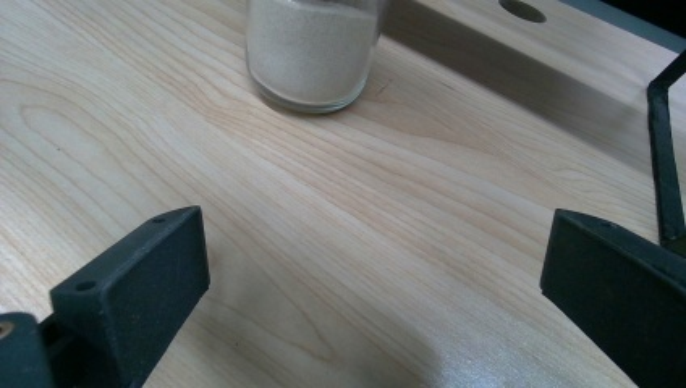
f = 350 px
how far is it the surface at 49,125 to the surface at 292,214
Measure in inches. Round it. 4 in
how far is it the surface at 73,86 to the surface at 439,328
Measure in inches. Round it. 8 in
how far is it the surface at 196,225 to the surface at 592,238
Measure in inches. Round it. 4 in
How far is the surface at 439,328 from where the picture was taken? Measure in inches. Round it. 5 in
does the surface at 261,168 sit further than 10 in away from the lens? nope
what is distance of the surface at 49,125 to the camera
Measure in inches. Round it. 6 in
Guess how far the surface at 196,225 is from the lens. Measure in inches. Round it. 3 in
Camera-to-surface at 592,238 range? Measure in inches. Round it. 3 in
